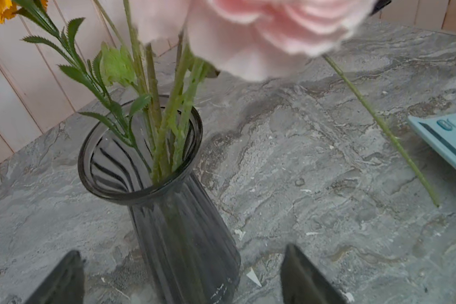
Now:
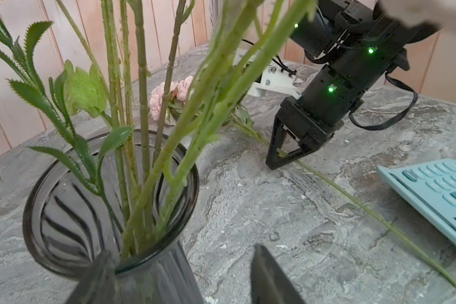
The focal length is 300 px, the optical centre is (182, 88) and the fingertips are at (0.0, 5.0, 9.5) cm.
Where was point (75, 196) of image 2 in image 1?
[115, 148]
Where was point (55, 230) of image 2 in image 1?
[101, 171]
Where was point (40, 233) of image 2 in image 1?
[90, 173]
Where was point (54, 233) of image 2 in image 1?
[101, 173]
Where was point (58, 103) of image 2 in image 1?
[97, 78]
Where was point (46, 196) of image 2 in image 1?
[93, 148]
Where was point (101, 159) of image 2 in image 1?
[131, 119]
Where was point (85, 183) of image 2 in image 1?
[121, 138]
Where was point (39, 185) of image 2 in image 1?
[87, 140]
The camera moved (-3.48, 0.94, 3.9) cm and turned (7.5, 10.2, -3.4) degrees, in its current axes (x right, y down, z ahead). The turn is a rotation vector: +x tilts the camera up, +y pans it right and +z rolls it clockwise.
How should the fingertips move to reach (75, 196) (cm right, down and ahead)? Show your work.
In image 1: (115, 148)
Lens distortion: small
Corrected for the turn = (115, 148) rotated by (-7.5, -10.2, 3.4) degrees = (47, 189)
Disparity in x = 47 - 75 = -28 px
Pixels from centre = 47 - 182 = -135 px
Depth = (focal length * move right - pixels from centre * move ahead) / disparity = (300 * (-3.48) - (-135) * 3.9) / (-28) = (-1044 - (-526.5)) / (-28) = -517.5 / (-28) = 18.5 cm
Right of the camera ≈ -6.6 cm
Down from the camera ≈ 6.2 cm
Offset = (right, down, depth) - fingertips = (-6.6, 6.2, 18.5) - (0.0, 5.0, 9.5) = (-6.6, 1.2, 9.0) cm
Between the fingers? no
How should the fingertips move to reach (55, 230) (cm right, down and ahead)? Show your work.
In image 1: (101, 171)
Lens distortion: small
Corrected for the turn = (101, 171) rotated by (-7.5, -10.2, 3.4) degrees = (28, 216)
Disparity in x = 28 - 55 = -27 px
Pixels from centre = 28 - 182 = -154 px
Depth = (focal length * move right - pixels from centre * move ahead) / disparity = (300 * (-3.48) - (-154) * 3.9) / (-27) = (-1044 - (-600.6)) / (-27) = -443.4 / (-27) = 16.4 cm
Right of the camera ≈ -6.9 cm
Down from the camera ≈ 7.2 cm
Offset = (right, down, depth) - fingertips = (-6.9, 7.2, 16.4) - (0.0, 5.0, 9.5) = (-6.9, 2.2, 6.9) cm
Between the fingers? no
